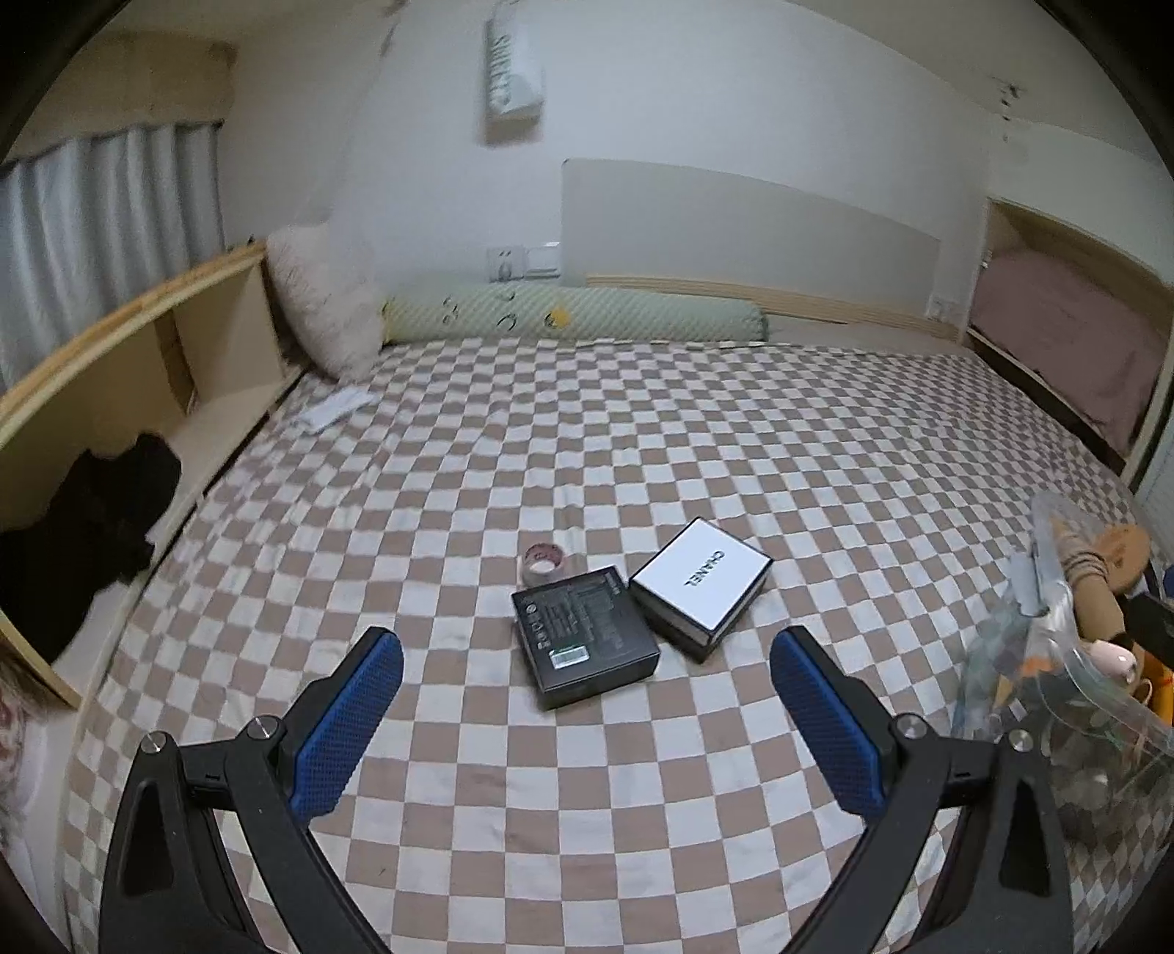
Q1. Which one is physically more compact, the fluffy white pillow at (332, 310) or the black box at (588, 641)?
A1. The black box.

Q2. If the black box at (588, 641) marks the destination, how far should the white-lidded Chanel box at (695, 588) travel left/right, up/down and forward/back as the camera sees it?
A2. Left 3.8 in; down 1.4 in; back 1.3 in.

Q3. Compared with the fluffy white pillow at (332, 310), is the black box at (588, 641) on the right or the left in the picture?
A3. Right.

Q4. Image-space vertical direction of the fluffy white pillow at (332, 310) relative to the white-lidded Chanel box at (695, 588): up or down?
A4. Up.

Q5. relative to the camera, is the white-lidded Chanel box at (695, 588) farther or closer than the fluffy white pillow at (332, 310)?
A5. Closer.

